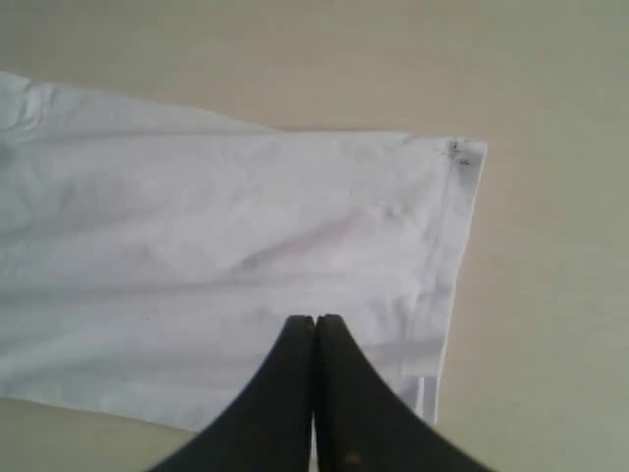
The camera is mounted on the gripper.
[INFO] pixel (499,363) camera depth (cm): 30.1
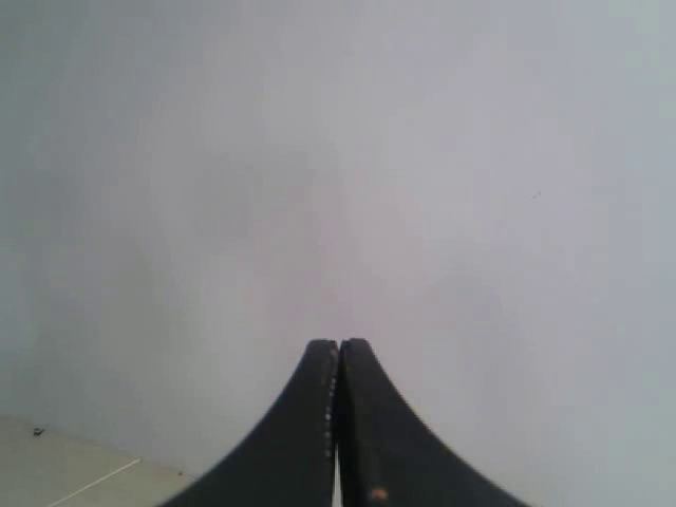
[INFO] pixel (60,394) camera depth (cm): 110.1
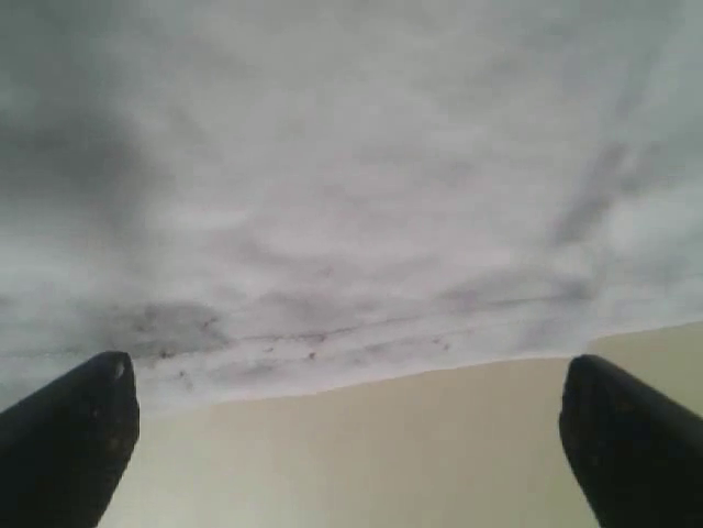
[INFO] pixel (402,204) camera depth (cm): 15.3
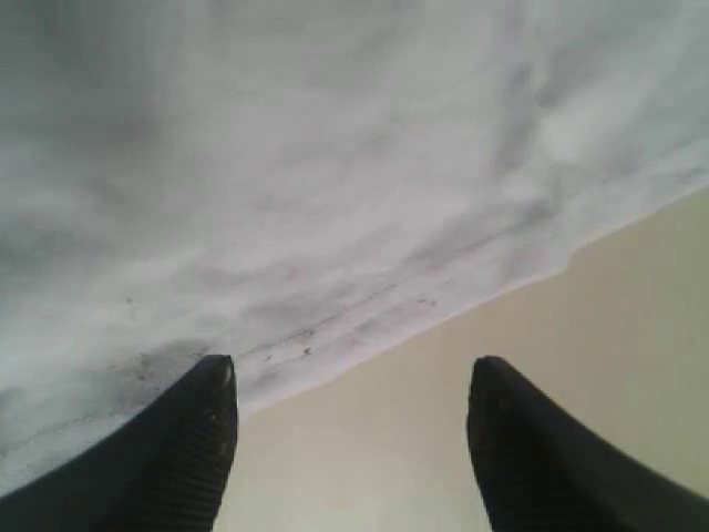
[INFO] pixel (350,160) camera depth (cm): 15.9
